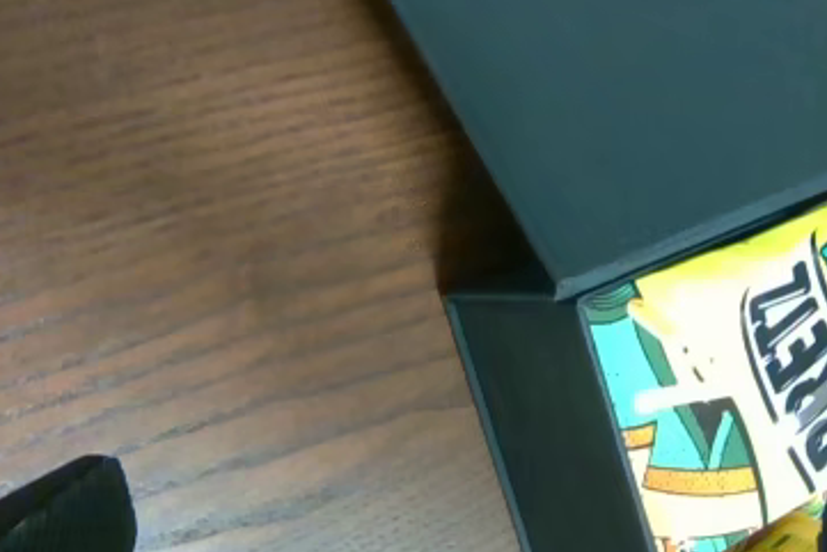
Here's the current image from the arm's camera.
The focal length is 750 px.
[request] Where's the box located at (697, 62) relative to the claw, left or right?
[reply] right
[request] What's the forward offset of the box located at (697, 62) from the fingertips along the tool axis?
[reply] approximately 6.2in
